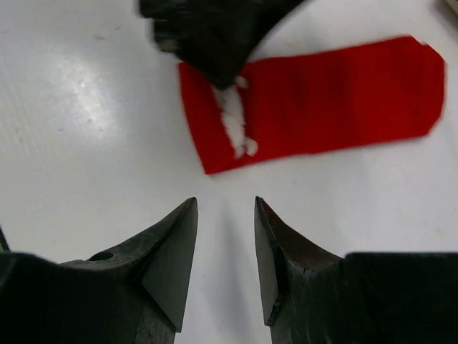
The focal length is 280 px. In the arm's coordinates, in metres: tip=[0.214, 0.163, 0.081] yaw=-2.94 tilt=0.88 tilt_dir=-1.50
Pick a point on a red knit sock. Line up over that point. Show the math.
Red knit sock: at (371, 93)
Going straight down, the gripper lands at: (214, 192)
Offset right in the image ≈ 0.130 m
Offset up in the image ≈ 0.081 m
Image right, in the arm's axes = (cos(yaw), sin(yaw)) = (cos(-2.94), sin(-2.94)) = (-0.980, -0.200)
Image up, in the arm's axes = (-sin(yaw), cos(yaw)) = (0.200, -0.980)
Move = offset right * image right + offset up * image up = 0.130 * (-0.980, -0.200) + 0.081 * (0.200, -0.980) = (-0.111, -0.105) m
New position = tip + move = (0.214, 0.163) + (-0.111, -0.105) = (0.103, 0.058) m
Length of the move = sqrt((-0.111)^2 + (-0.105)^2) = 0.153 m
Lined up to begin with (within 0.02 m)? 0.153 >= 0.02, so no
